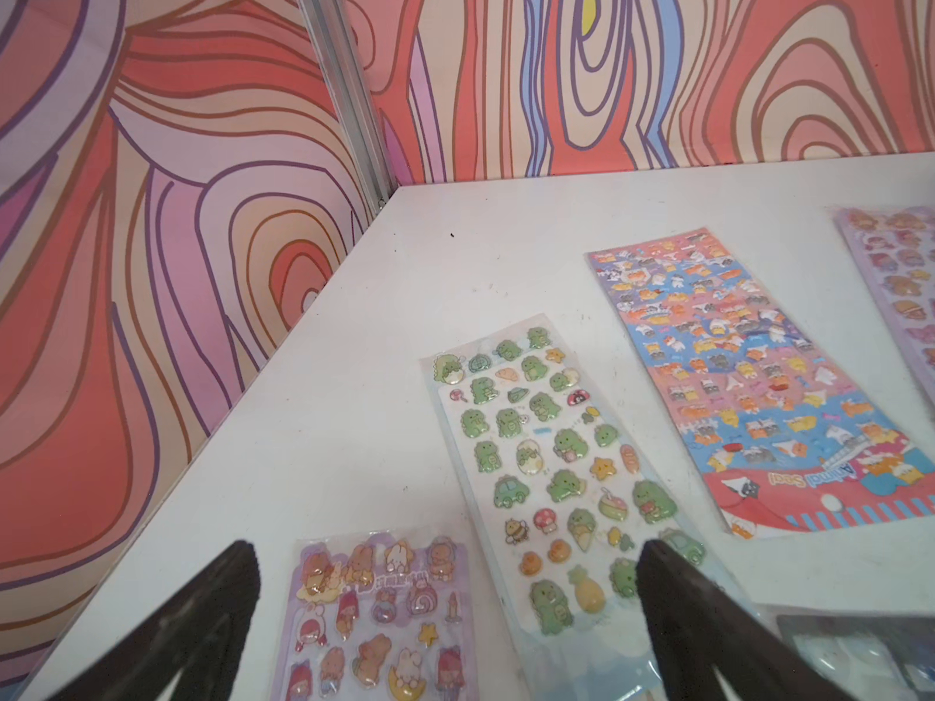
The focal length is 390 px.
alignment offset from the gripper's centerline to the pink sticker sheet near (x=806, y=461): right 7.0 in, down 1.8 in
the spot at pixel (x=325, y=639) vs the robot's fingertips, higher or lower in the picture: lower
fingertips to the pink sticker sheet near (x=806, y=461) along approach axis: 3.3 in
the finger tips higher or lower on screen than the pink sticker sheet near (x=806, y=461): lower
